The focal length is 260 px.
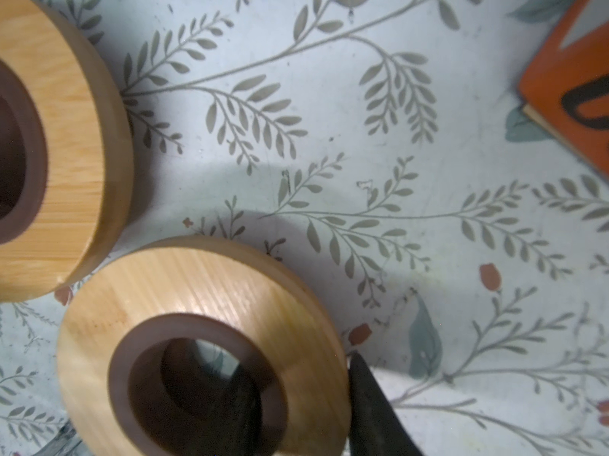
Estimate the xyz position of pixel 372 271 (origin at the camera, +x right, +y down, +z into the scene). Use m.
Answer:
(0.025, 0.015, 0.097)

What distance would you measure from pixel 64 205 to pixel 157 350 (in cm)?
5.4

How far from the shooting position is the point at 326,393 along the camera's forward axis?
0.076m

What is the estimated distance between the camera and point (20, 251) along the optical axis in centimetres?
8.7

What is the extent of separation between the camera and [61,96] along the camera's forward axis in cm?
7.5

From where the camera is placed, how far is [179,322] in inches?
3.09

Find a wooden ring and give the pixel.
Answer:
[205,284]

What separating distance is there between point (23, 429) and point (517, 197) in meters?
0.255

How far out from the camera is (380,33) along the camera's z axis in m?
0.083

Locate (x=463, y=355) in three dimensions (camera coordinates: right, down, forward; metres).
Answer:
(0.059, 0.045, 0.096)

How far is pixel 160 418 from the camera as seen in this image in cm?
9.6

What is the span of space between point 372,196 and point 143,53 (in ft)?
0.325

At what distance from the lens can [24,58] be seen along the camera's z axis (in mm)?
75

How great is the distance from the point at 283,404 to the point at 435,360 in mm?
60

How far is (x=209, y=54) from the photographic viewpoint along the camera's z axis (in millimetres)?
92
